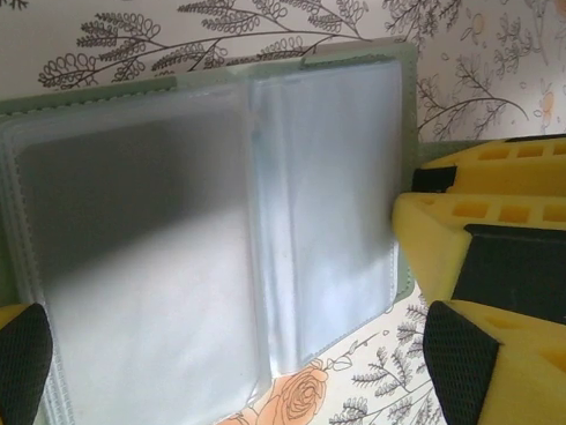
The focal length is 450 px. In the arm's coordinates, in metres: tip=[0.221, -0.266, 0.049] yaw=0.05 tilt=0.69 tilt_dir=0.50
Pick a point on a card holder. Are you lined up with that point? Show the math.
Card holder: pixel (199, 232)
Spot straight below the gripper: (168, 276)
Gap right in the image ≈ 0.009 m
Gap up in the image ≈ 0.011 m
Image right, in the arm's axes = (cos(yaw), sin(yaw)) = (cos(0.05), sin(0.05)) = (0.999, 0.050)
Image up, in the arm's axes = (-sin(yaw), cos(yaw)) = (-0.050, 0.999)
Move = gap right * image right + gap up * image up = 0.009 * (0.999, 0.050) + 0.011 * (-0.050, 0.999) = (0.008, 0.011) m
New position = tip + move = (0.221, -0.266) + (0.008, 0.011) = (0.229, -0.255) m
Length of the move = sqrt(0.008^2 + 0.011^2) = 0.014 m
Lined up (within 0.02 m)? 0.014 < 0.02, so yes
